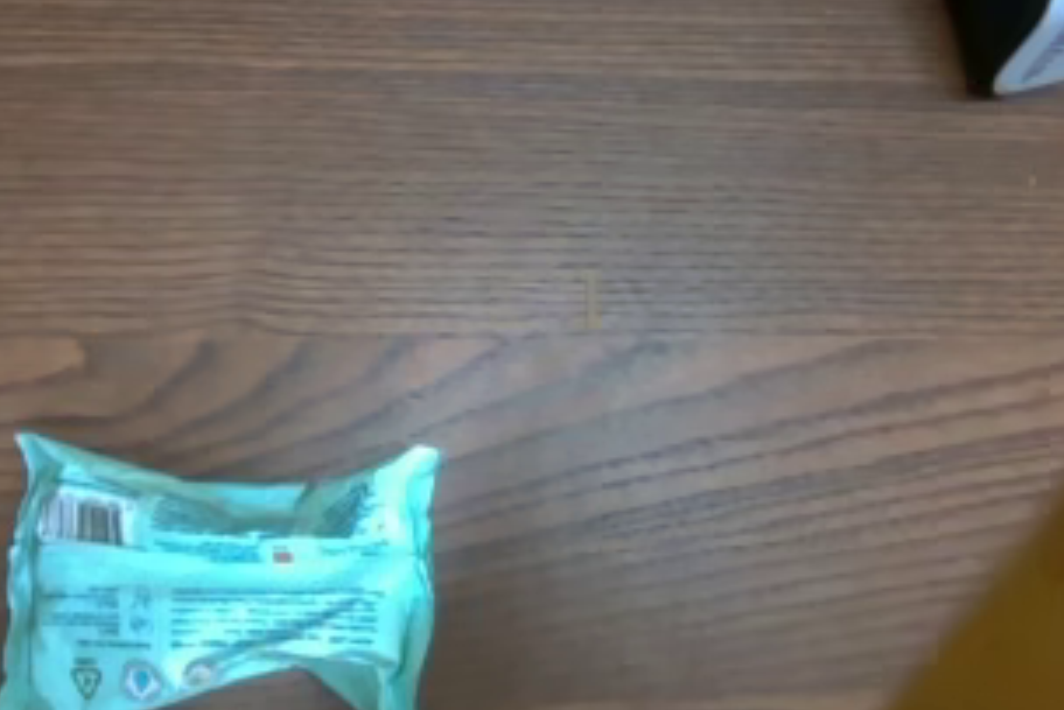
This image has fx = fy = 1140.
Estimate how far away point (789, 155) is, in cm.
39.2
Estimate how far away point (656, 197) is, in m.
0.38
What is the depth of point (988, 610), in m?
0.39
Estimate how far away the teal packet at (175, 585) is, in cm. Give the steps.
Physical span ~ 12.3 cm
Edge pixels: (9, 580), (432, 595)
Apparent span = sqrt((432 - 9)**2 + (595 - 580)**2) = 423 px
Distance = focal length * physical span / apparent span = 1140 * 12.3 / 423 = 33.1 cm
